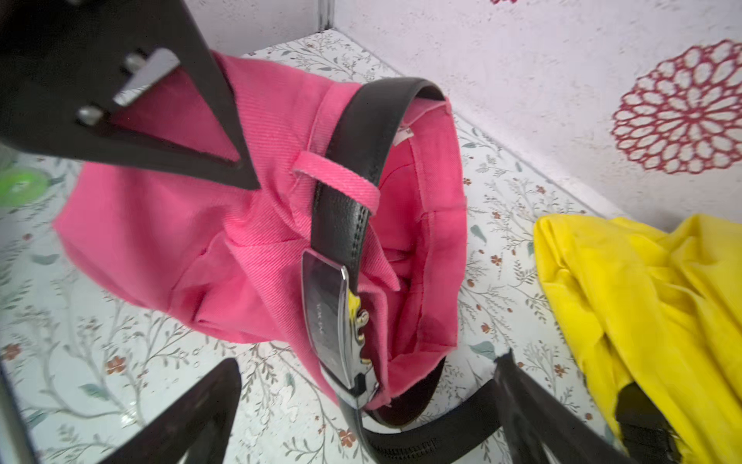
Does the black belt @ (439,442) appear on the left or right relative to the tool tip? Right.
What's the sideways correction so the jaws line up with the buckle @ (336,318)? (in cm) 1.6 centimetres to the left.
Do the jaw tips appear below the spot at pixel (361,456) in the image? No.
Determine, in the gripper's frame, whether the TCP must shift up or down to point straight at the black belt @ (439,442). Down.
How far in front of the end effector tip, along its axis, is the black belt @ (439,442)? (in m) 0.077 metres.
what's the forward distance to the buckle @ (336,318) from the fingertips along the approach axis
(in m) 0.030 metres.
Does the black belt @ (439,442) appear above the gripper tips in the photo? No.
